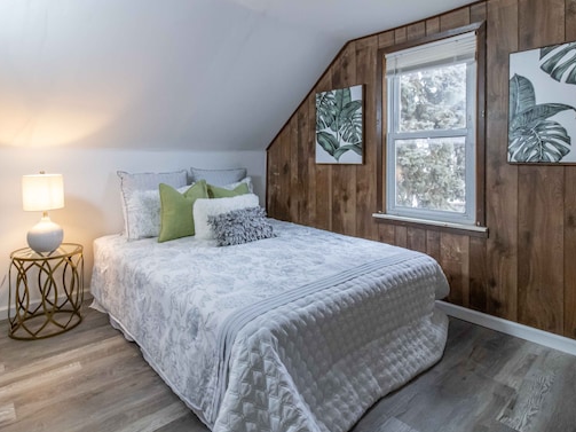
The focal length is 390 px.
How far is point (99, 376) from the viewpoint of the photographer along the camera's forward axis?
6.74 ft

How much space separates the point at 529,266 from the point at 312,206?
190 centimetres

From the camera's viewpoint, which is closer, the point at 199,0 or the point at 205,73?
the point at 199,0

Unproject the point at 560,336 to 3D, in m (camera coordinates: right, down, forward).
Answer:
(1.63, 0.72, 2.42)

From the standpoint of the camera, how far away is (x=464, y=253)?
9.26ft

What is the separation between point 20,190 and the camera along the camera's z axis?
2.74 m

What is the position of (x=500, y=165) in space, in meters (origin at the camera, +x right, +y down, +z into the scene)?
(1.37, -0.32, 2.58)

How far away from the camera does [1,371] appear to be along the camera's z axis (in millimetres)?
2092

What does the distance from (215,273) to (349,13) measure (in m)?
2.03

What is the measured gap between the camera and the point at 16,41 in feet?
6.81

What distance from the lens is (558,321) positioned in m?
2.42

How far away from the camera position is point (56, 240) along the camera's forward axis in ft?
8.26

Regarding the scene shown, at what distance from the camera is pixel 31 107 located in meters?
2.48

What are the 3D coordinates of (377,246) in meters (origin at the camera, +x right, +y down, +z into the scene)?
(0.57, 0.20, 2.55)

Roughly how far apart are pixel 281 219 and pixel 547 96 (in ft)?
8.47

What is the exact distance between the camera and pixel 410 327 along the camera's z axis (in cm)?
217

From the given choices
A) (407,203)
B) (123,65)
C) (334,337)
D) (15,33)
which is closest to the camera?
(334,337)

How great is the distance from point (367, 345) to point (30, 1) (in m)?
2.39

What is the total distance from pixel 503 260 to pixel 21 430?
2823 millimetres

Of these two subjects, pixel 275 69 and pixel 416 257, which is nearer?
pixel 416 257

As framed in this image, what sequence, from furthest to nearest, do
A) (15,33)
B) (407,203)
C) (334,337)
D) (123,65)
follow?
(407,203) > (123,65) > (15,33) > (334,337)

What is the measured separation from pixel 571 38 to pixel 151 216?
287cm
